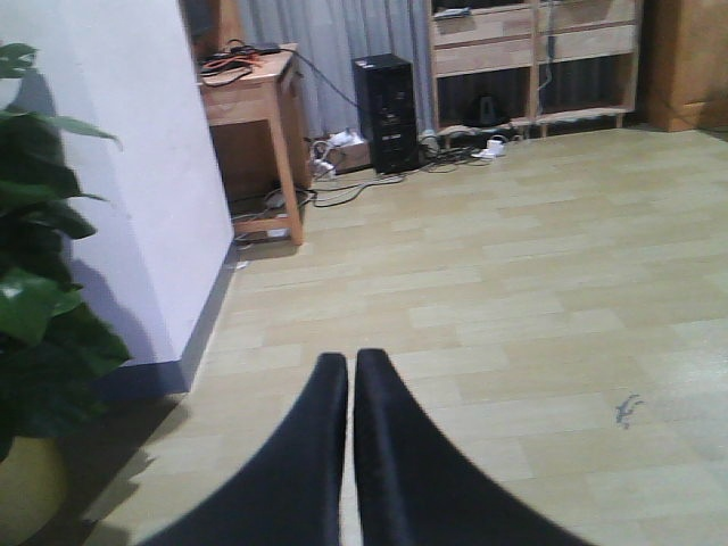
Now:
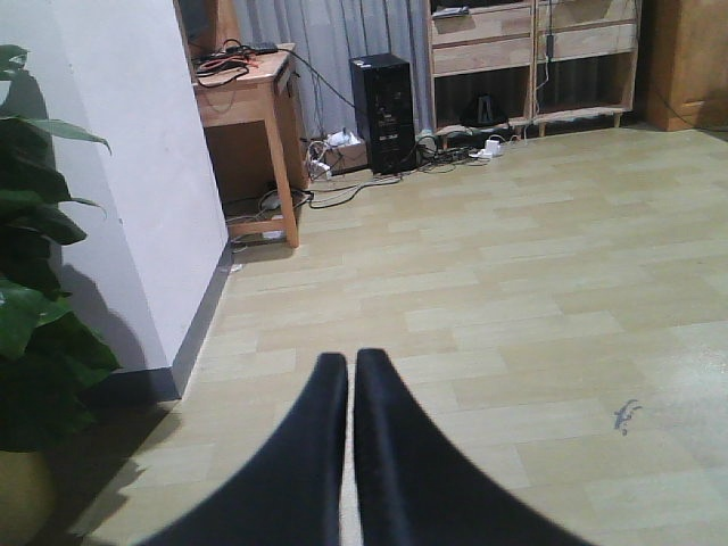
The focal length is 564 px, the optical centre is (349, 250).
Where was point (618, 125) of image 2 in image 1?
[620, 126]
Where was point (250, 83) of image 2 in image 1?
[254, 83]
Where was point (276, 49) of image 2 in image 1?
[280, 49]
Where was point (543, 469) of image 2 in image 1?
[545, 461]
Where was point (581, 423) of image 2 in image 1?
[583, 417]
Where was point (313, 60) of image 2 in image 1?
[316, 60]
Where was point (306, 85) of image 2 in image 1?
[309, 85]
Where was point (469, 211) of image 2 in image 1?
[471, 209]
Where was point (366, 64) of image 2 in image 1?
[369, 64]
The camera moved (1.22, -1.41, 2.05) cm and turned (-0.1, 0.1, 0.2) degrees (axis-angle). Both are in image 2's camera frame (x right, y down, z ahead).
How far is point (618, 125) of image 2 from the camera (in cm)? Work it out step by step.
In image 1: (620, 126)
Lens distortion: small
Without the rotation = (620, 126) rotated by (0.1, -0.1, -0.2) degrees = (618, 124)
Disparity in y = 124 − 125 = -1 px, too small to triangulate
Depth ≈ 343.1 cm
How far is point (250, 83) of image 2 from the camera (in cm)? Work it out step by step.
In image 1: (254, 83)
Lens distortion: small
Without the rotation = (254, 83) rotated by (0.1, -0.1, -0.2) degrees = (252, 82)
Disparity in x = 252 − 250 = 2 px, too small to triangulate
Depth ≈ 213.7 cm
